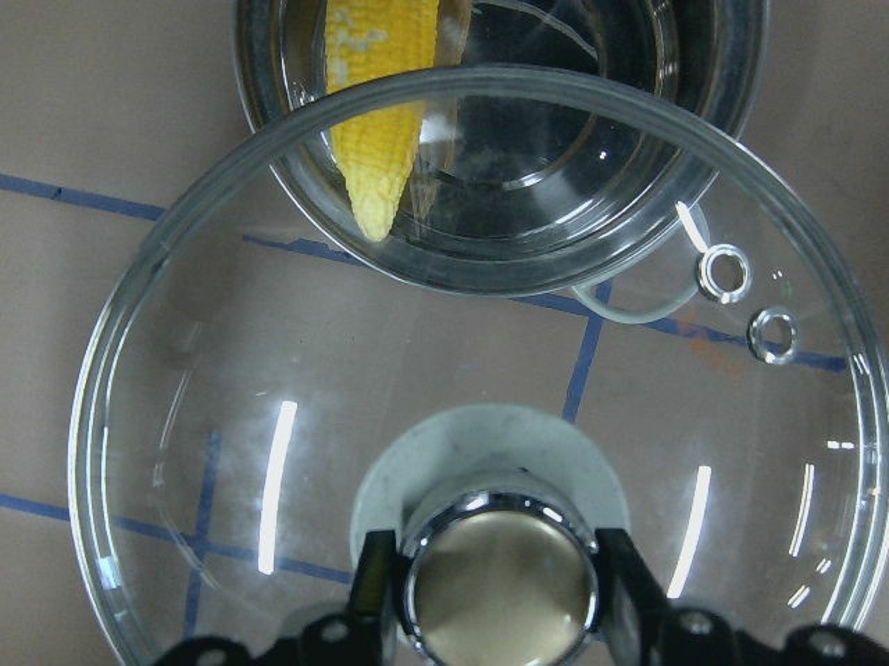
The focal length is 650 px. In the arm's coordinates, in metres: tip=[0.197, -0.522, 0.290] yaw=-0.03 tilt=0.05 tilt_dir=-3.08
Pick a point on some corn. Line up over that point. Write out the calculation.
Corn: pixel (375, 38)
Where the gripper would land: (494, 565)
Error right in the image: about -0.055 m
Error up in the image: about 0.189 m
Image right, in the arm's axes = (cos(yaw), sin(yaw)) = (cos(-0.03), sin(-0.03)) = (1.000, -0.030)
Image up, in the arm's axes = (-sin(yaw), cos(yaw)) = (0.030, 1.000)
Move = error right * image right + error up * image up = -0.055 * (1.000, -0.030) + 0.189 * (0.030, 1.000) = (-0.049, 0.191) m
New position = tip + move = (0.197, -0.522) + (-0.049, 0.191) = (0.148, -0.331) m
Distance to move = sqrt((-0.049)^2 + 0.191^2) = 0.197 m
Lined up to begin with (within 0.02 m)? 0.197 >= 0.02, so no
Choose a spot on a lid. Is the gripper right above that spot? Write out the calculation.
Lid: pixel (260, 366)
Where the gripper would land: (494, 565)
Error right in the image: about -0.160 m
Error up in the image: about 0.003 m
Image right, in the arm's axes = (cos(yaw), sin(yaw)) = (cos(-0.03), sin(-0.03)) = (1.000, -0.030)
Image up, in the arm's axes = (-sin(yaw), cos(yaw)) = (0.030, 1.000)
Move = error right * image right + error up * image up = -0.160 * (1.000, -0.030) + 0.003 * (0.030, 1.000) = (-0.160, 0.008) m
New position = tip + move = (0.197, -0.522) + (-0.160, 0.008) = (0.037, -0.514) m
Distance to move = sqrt((-0.160)^2 + 0.008^2) = 0.160 m
Lined up (within 0.02 m)? 0.160 >= 0.02, so no
